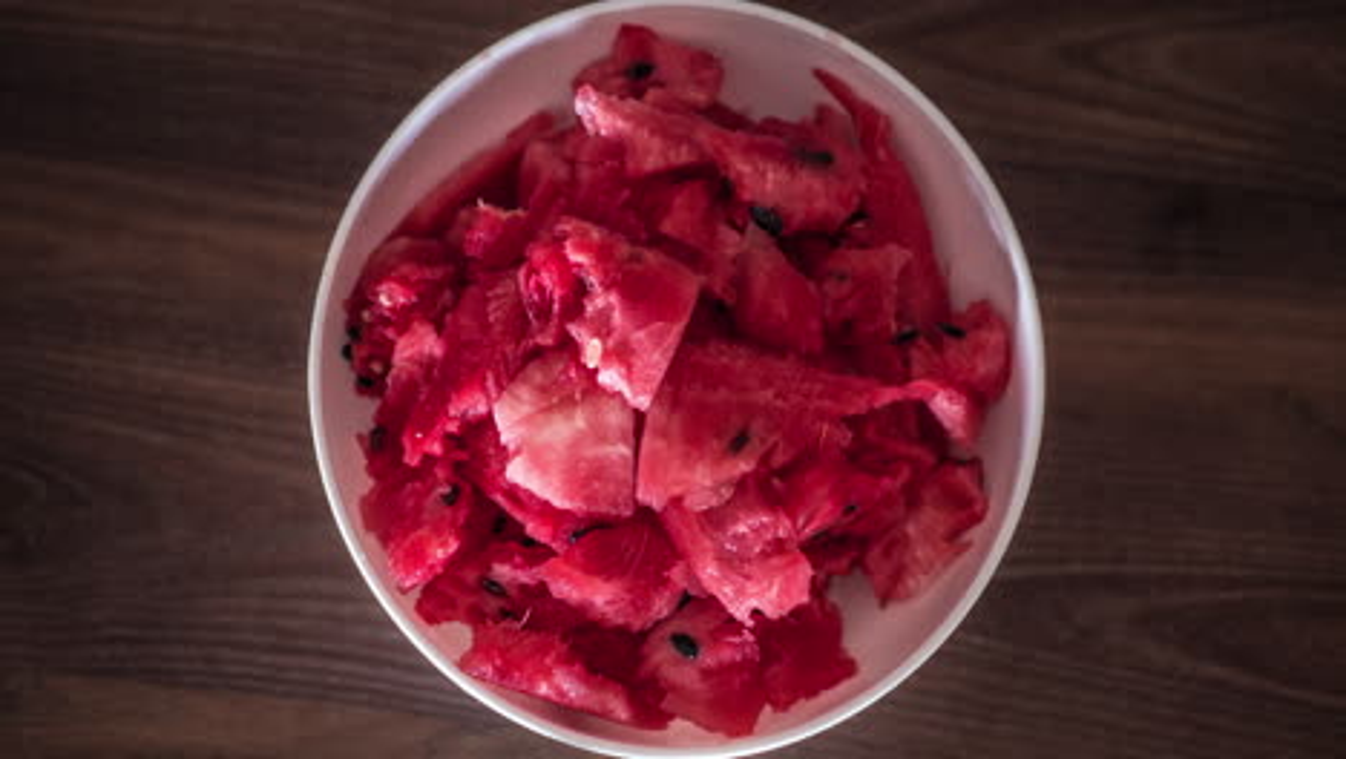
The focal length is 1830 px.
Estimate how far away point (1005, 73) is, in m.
0.572
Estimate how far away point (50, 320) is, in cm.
58.0
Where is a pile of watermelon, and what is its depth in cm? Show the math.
Position in the image: (668, 395)
Edge pixels: (570, 705), (818, 73)
Size in the image = sqrt((818 - 570)^2 + (705 - 73)^2) = 679 px
True size ≈ 18.2 cm
Depth = focal length * true size / size in the image = 1830 * 18.2 / 679 = 49.1 cm
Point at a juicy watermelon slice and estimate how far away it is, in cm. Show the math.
Position in the image: (737, 421)
Edge pixels: (639, 458), (872, 380)
Size in the image = sqrt((872 - 639)^2 + (458 - 380)^2) = 246 px
True size ≈ 6.4 cm
Depth = focal length * true size / size in the image = 1830 * 6.4 / 246 = 47.6 cm
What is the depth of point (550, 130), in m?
0.519
